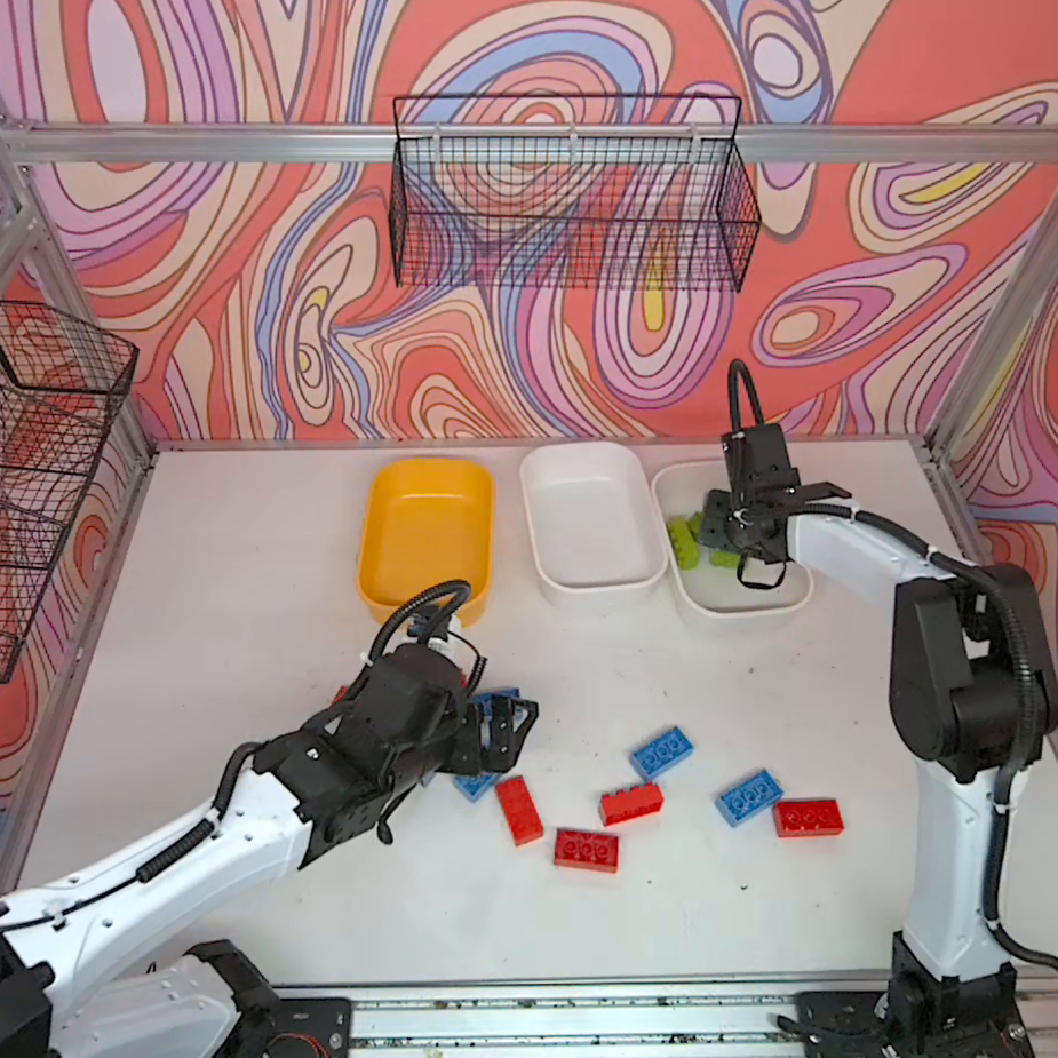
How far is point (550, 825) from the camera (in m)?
0.869
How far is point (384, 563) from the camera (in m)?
1.100
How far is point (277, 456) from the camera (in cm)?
126.2
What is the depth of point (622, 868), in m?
0.852
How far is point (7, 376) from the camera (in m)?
0.904
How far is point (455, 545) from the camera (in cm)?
112.9
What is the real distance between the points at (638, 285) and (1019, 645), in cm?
68.3
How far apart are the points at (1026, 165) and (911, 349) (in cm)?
26.4
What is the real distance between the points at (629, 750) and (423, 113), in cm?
74.2
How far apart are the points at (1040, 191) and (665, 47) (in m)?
0.490
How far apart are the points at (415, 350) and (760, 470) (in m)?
0.538
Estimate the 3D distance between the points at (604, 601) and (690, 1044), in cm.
48.7
